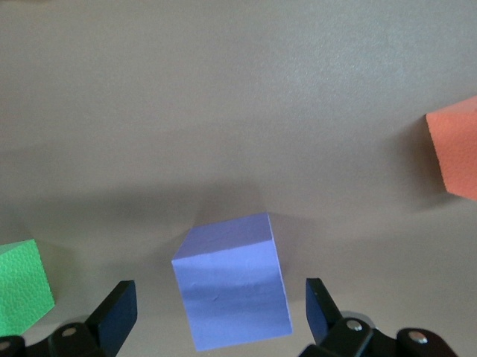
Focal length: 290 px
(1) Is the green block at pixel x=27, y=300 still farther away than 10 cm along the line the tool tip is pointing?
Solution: no
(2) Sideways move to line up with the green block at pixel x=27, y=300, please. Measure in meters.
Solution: left: 0.147 m
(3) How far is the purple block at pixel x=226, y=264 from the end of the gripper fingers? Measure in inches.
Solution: approx. 0.5 in
